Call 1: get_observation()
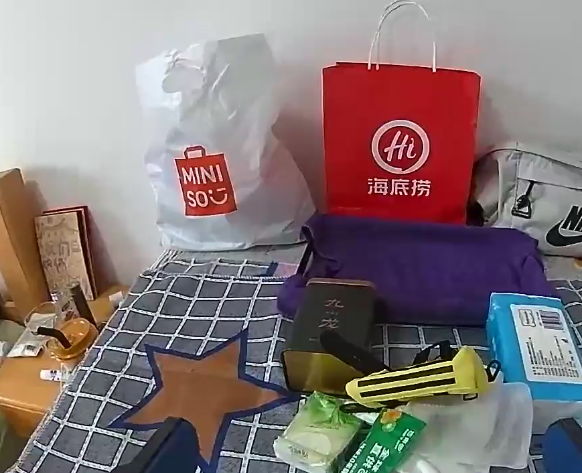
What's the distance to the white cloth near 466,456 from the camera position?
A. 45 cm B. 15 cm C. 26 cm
C
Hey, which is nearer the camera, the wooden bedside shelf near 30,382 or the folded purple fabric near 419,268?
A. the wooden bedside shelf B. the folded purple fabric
B
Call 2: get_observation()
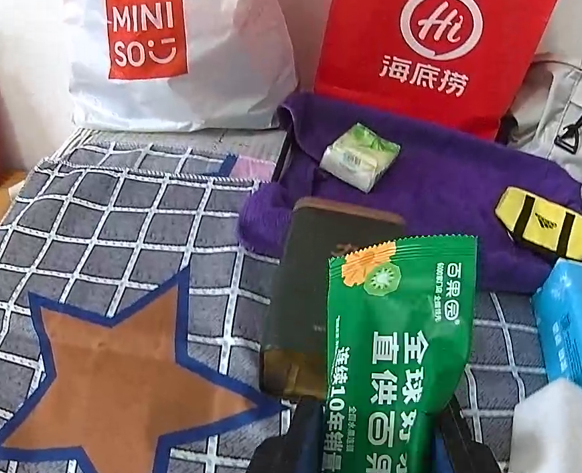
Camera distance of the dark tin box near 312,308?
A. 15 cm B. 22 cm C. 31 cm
B
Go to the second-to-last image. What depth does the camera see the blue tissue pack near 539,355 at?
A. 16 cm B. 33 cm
B
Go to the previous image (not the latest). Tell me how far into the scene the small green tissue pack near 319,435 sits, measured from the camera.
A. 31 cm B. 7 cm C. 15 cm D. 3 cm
A
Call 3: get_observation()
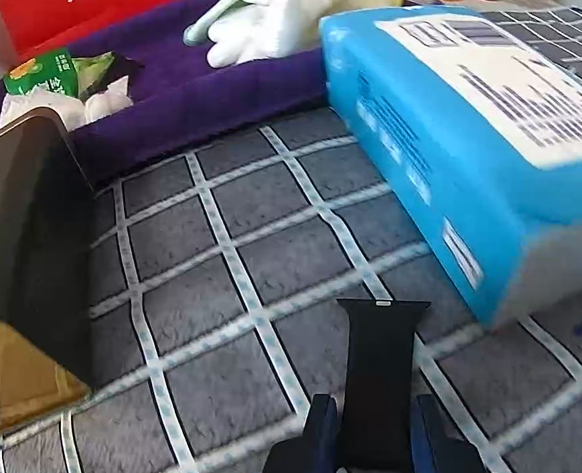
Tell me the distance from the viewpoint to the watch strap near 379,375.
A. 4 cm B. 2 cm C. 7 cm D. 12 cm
D
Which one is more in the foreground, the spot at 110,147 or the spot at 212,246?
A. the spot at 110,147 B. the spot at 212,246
B
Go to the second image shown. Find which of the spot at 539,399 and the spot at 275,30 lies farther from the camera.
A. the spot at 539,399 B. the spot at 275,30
B
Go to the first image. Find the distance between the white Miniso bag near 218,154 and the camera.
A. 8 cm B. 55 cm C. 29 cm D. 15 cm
B
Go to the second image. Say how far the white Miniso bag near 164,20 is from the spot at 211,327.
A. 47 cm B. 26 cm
B
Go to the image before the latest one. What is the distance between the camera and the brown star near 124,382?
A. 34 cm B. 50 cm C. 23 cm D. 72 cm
C
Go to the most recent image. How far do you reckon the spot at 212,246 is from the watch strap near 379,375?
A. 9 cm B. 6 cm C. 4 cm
A
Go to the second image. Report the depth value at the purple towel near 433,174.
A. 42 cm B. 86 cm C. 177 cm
A
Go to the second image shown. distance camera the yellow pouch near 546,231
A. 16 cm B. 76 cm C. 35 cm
C
